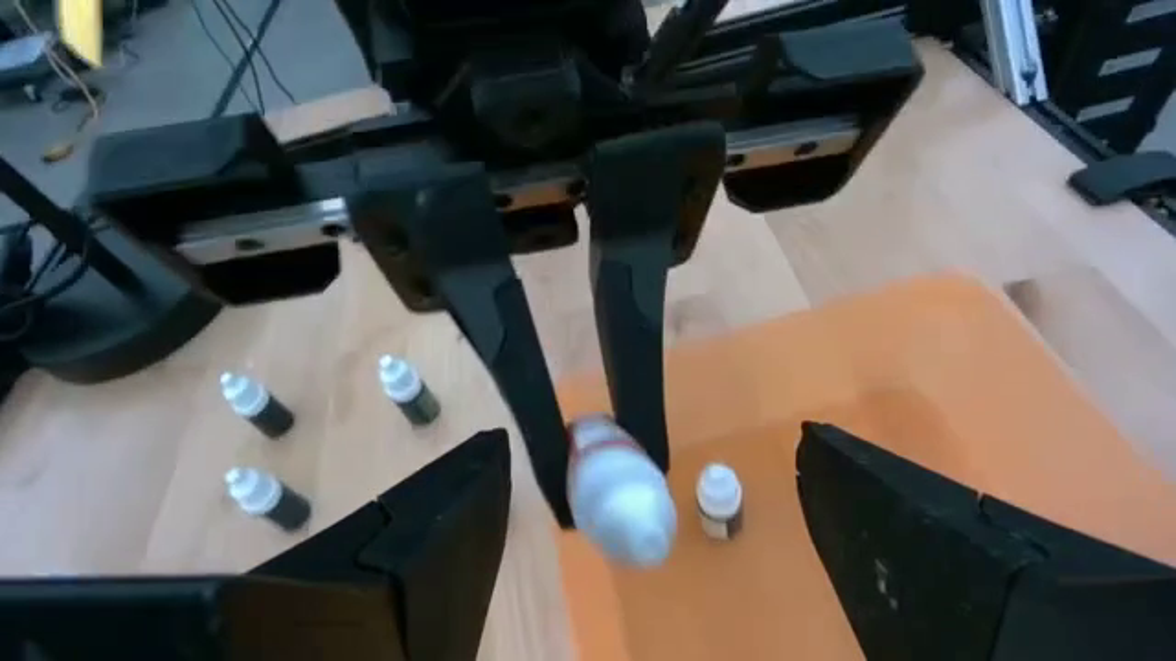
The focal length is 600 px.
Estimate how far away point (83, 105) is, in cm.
311.9
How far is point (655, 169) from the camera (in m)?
0.131
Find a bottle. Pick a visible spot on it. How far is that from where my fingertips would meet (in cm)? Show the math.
Where the fingertips would meet: at (648, 441), depth ~ 11.0 cm
Bottle: at (618, 489), depth ~ 10.1 cm
Forward = object depth - fingertip depth = 10.1 - 11.0 = -0.9 cm
Right of the fingertips ~ -0.6 cm
Down from the fingertips ~ 0.7 cm
Distance = sqrt(forward**2 + right**2 + down**2) = sqrt((-0.9)**2 + (-0.6)**2 + 0.7**2) = 1.3 cm
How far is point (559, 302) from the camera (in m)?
0.363
